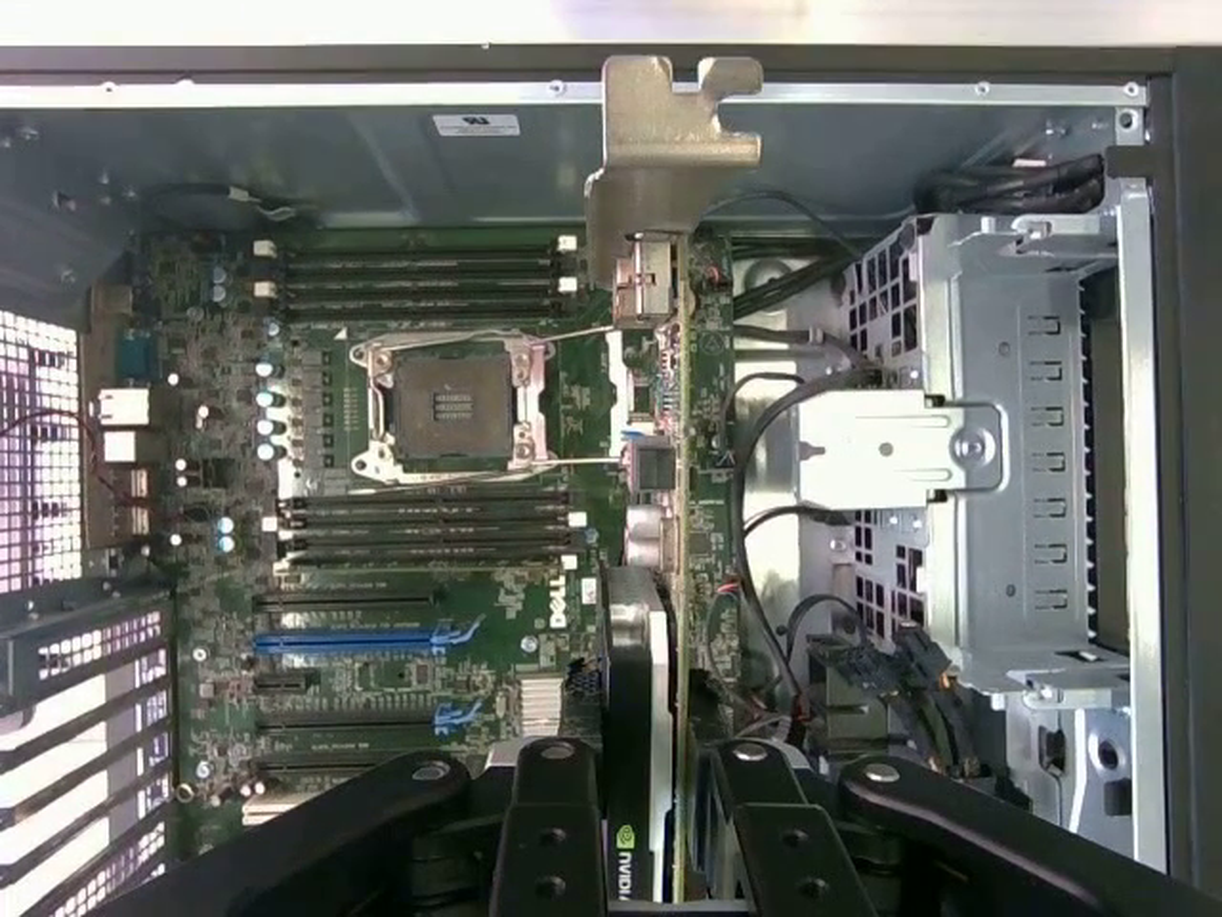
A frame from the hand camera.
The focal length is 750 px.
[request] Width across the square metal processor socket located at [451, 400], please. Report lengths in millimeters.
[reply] 59 mm
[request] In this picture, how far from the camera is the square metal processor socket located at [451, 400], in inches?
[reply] 14.9 in
